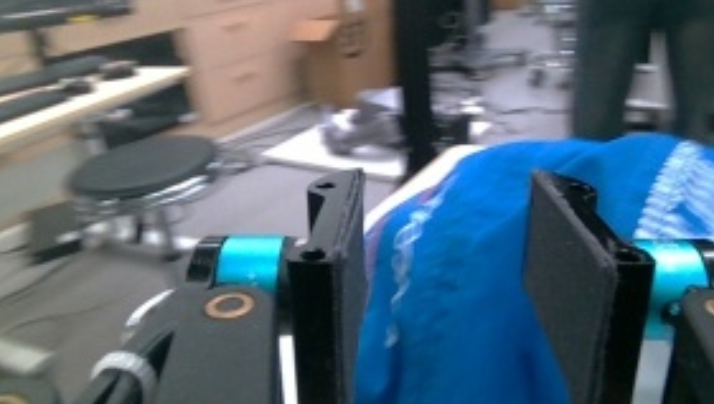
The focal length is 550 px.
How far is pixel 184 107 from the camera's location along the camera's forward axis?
2874mm

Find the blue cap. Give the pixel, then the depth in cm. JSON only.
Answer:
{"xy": [463, 382], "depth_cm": 13.6}

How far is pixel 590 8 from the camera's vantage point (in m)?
1.338

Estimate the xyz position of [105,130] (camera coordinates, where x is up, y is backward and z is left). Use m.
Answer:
(0.330, -2.600, 1.156)

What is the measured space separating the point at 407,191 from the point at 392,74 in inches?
99.89

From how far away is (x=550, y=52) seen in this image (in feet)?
11.726

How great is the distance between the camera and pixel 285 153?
257.8 centimetres

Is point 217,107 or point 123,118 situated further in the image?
point 217,107

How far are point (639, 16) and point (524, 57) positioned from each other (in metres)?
2.363

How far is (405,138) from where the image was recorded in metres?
1.585

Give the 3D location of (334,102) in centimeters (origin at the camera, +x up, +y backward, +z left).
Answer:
(55.3, -306.9, 12.3)

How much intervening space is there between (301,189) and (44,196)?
90.5cm

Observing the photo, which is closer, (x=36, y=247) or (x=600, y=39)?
(x=600, y=39)

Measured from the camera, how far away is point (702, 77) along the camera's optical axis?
127.6cm

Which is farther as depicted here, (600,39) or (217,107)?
(217,107)

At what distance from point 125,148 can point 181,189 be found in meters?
0.261

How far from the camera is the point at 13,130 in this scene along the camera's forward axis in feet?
4.128

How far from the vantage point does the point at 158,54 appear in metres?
2.662
